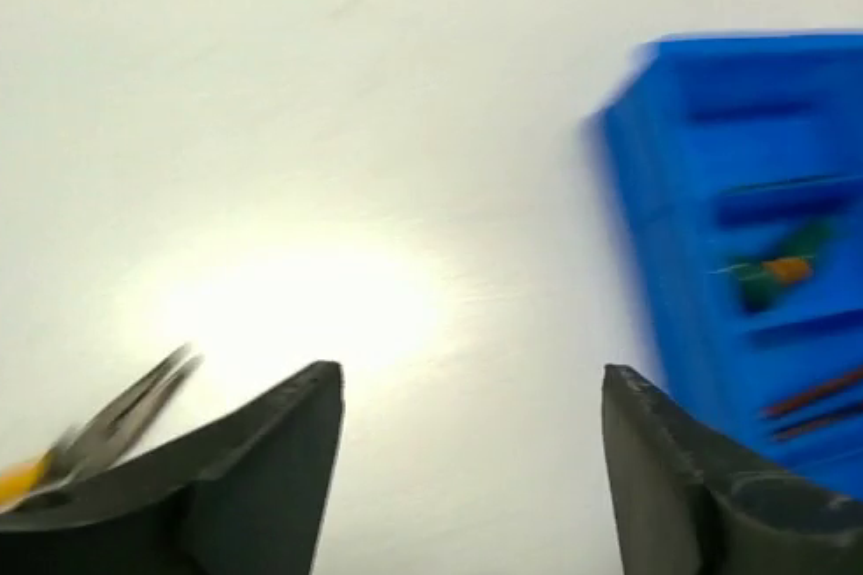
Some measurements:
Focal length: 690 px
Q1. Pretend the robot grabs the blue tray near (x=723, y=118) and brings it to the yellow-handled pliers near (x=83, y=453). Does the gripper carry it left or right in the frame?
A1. Left.

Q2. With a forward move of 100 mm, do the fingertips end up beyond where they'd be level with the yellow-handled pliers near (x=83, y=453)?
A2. Yes.

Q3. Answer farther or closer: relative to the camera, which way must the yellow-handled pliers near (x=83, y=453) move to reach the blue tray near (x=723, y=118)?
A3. Farther.

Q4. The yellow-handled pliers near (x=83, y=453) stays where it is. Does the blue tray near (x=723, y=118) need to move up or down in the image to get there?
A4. Down.

